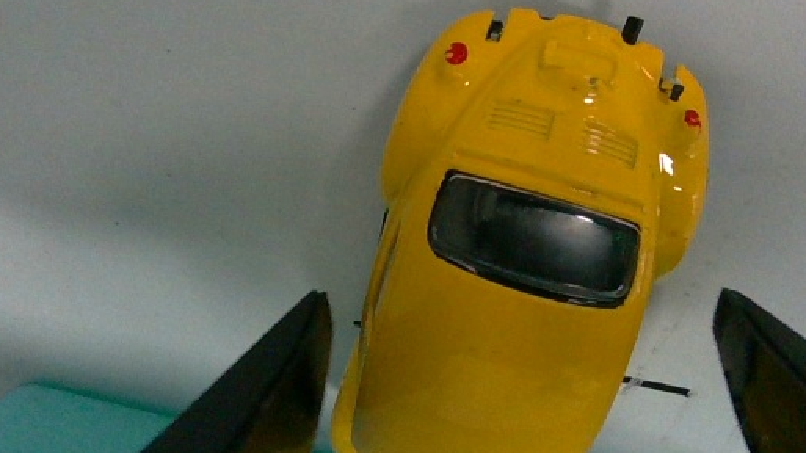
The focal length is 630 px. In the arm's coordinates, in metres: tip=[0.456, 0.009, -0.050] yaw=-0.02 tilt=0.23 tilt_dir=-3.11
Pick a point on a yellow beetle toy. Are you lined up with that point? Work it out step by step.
Yellow beetle toy: pixel (527, 281)
Where the gripper would land: (510, 295)
Gap right in the picture ~ 0.003 m
Gap up in the picture ~ 0.017 m
Picture right, in the arm's axes = (cos(yaw), sin(yaw)) = (cos(-0.02), sin(-0.02)) = (1.000, -0.020)
Picture up, in the arm's axes = (-sin(yaw), cos(yaw)) = (0.020, 1.000)
Move = gap right * picture right + gap up * picture up = 0.003 * (1.000, -0.020) + 0.017 * (0.020, 1.000) = (0.003, 0.017) m
Goal = tip + move = (0.456, 0.009) + (0.003, 0.017) = (0.459, 0.026) m
Length of the move = sqrt(0.003**2 + 0.017**2) = 0.017 m
Lined up (within 0.02 m)? 0.017 < 0.02, so yes
